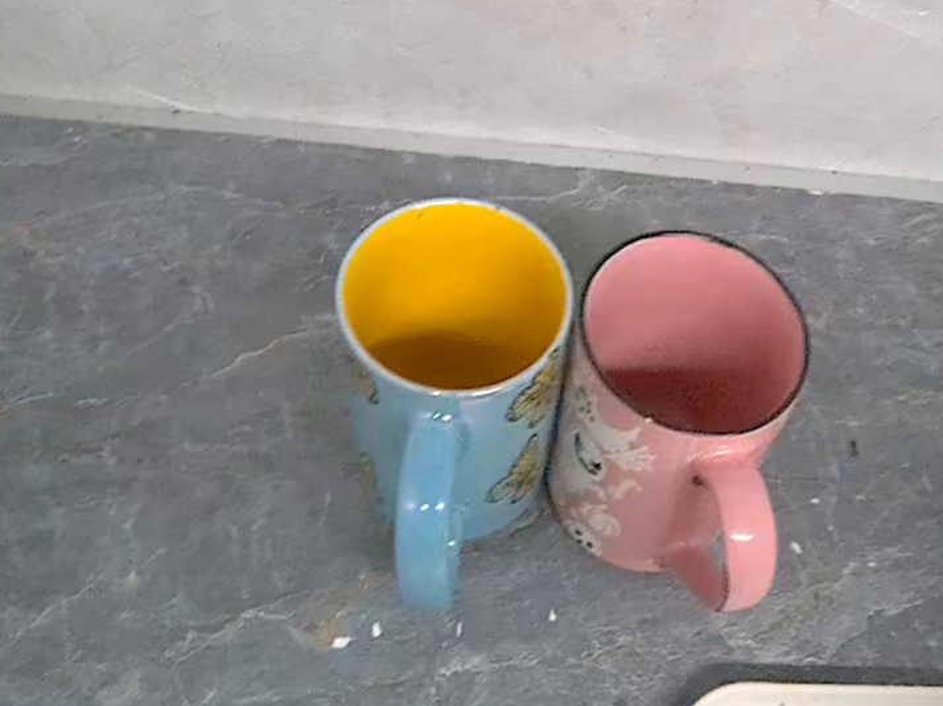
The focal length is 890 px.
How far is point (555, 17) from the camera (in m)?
0.49
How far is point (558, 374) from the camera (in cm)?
32.6
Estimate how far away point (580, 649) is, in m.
0.37
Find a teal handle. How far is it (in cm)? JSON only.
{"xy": [431, 461], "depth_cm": 29.4}
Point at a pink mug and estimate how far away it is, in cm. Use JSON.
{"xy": [624, 488], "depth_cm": 33.5}
